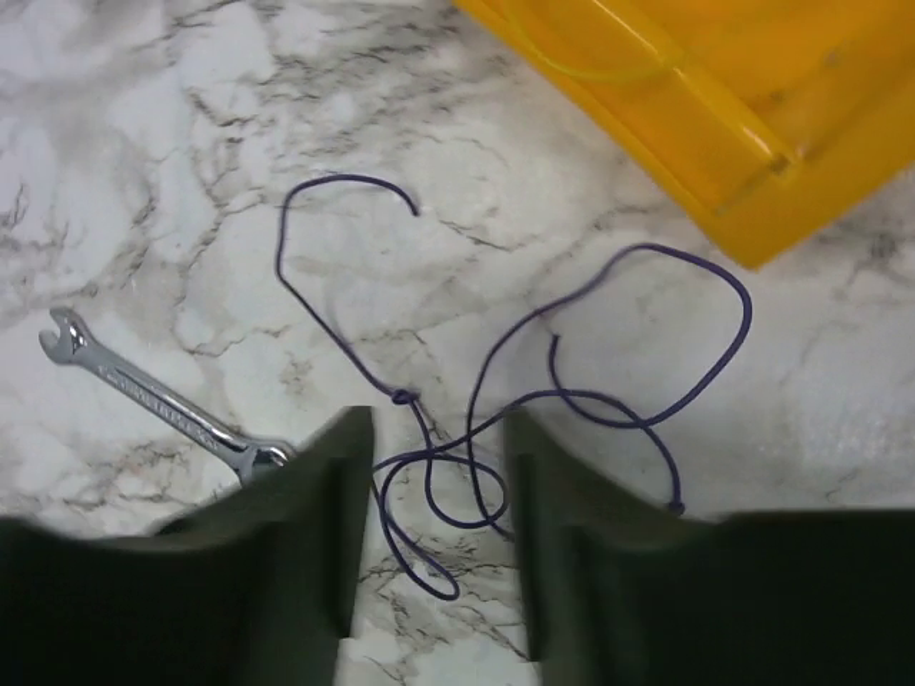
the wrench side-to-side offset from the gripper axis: left 0.170m
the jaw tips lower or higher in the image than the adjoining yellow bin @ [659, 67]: lower
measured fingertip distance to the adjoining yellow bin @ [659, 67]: 0.096m
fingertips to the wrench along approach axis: 0.082m
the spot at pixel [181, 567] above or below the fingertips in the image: below
